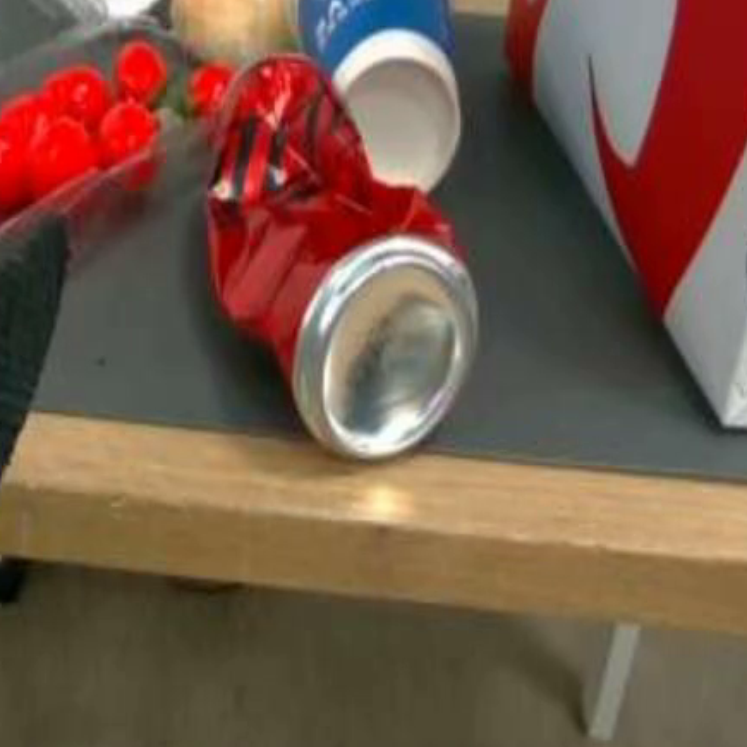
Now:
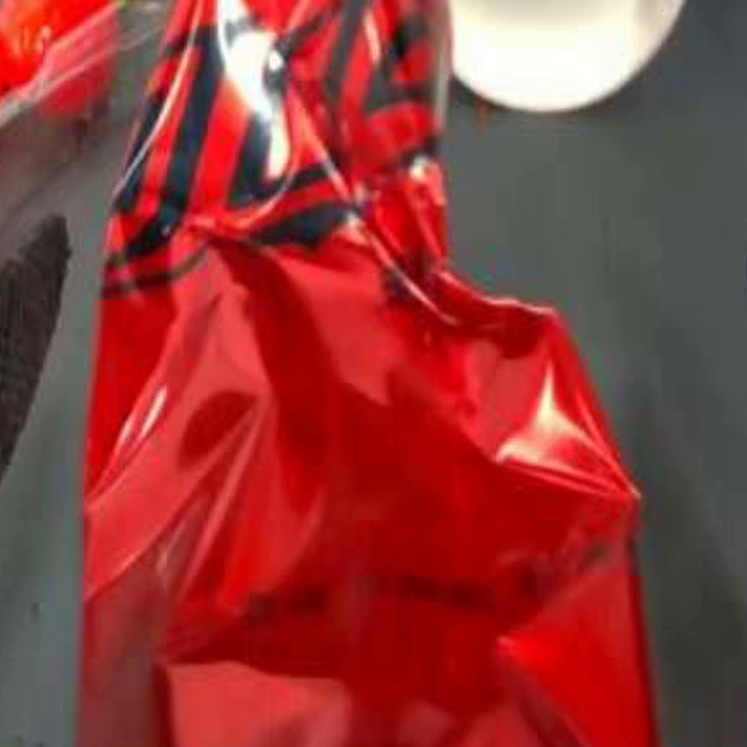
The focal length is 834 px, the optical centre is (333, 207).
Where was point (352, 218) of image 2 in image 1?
[324, 188]
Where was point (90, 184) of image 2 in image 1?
[148, 224]
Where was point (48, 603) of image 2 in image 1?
[173, 375]
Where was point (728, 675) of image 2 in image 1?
[490, 378]
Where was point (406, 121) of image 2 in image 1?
[346, 149]
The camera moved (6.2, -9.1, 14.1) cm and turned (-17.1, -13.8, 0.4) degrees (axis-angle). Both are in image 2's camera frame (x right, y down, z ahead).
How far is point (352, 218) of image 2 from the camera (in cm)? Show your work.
Same point in image 1: (324, 188)
Lens distortion: small
Corrected for the turn = (324, 188) rotated by (17.1, 13.8, -0.4) degrees = (534, -77)
Disparity in y = -77 - 218 = -295 px
Pixels from centre = -77 - 207 = -284 px
Depth = (focal length * move down - pixels from centre * move ahead) / disparity = (834 * (-9.1) - (-284) * 14.1) / (-295) = (-7589.4 - (-4004.4)) / (-295) = -3585 / (-295) = 12.2 cm
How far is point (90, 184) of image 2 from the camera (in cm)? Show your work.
Same point in image 1: (148, 224)
Lens distortion: small
Corrected for the turn = (148, 224) rotated by (17.1, 13.8, -0.4) degrees = (349, -29)
Disparity in x = 349 - 90 = 259 px
Pixels from centre = 349 - 333 = 16 px
Depth = (focal length * move right - pixels from centre * move ahead) / disparity = (834 * 6.2 - 16 * 14.1) / 259 = (5170.8 - 225.6) / 259 = 4945.2 / 259 = 19.1 cm
